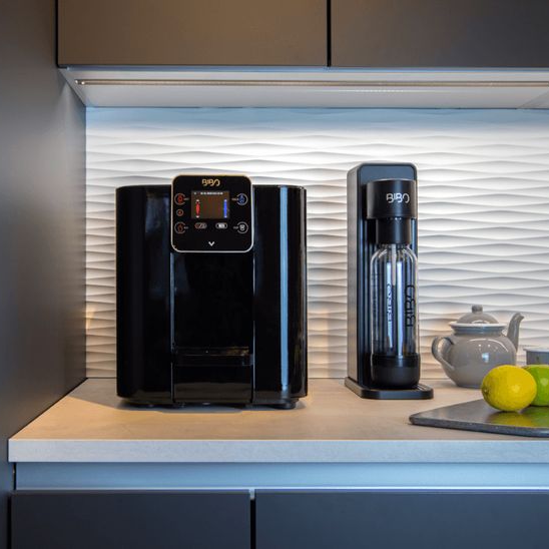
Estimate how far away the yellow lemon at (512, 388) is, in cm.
113.1
